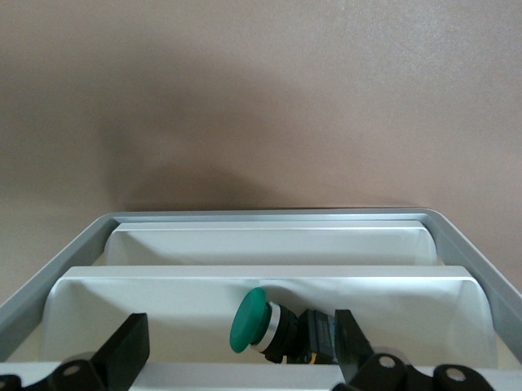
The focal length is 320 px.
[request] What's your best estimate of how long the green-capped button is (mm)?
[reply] 36mm
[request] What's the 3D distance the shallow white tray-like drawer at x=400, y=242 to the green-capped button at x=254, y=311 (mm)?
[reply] 133mm
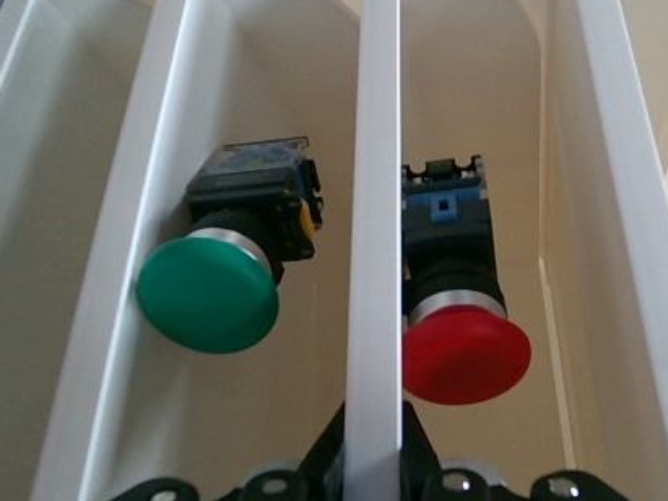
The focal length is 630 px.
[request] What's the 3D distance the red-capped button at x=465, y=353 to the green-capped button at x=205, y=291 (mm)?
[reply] 72mm
